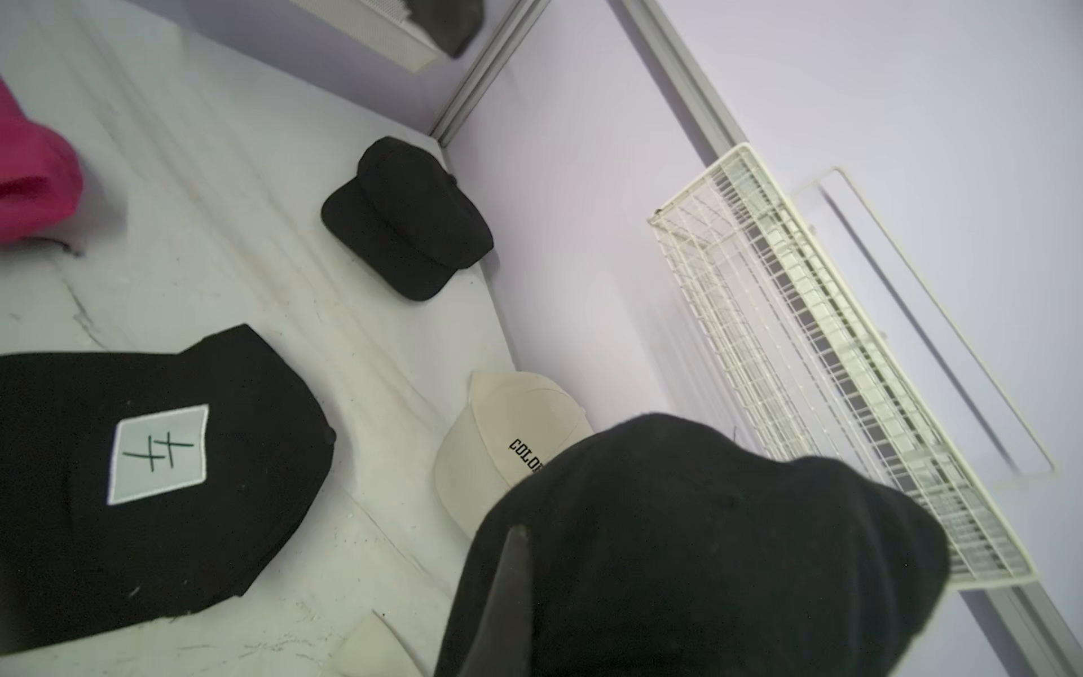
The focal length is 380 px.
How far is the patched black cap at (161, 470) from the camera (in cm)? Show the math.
Physical span ≈ 17.2 cm
Endpoints: (146, 355), (180, 614)
Apparent span = √((180 − 146)² + (614 − 355)²) = 261 px
Depth = focal length × physical span ÷ apparent span = 380 × 17.2 ÷ 261 = 25.0 cm
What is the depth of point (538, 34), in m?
0.62
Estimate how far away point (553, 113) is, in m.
0.60
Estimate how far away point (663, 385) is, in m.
0.47
